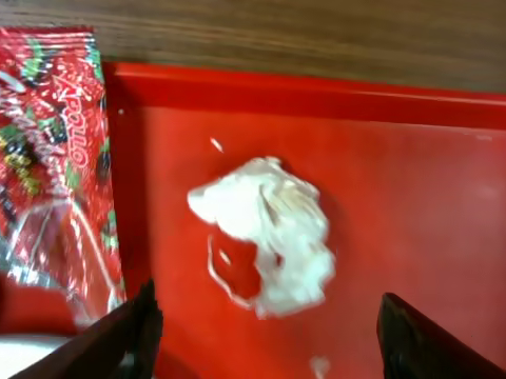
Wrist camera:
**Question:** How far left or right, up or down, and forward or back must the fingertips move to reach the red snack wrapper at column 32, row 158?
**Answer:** left by 9.2 cm, then up by 2.5 cm, then forward by 5.3 cm

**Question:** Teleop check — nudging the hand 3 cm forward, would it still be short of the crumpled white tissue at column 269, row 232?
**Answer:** yes

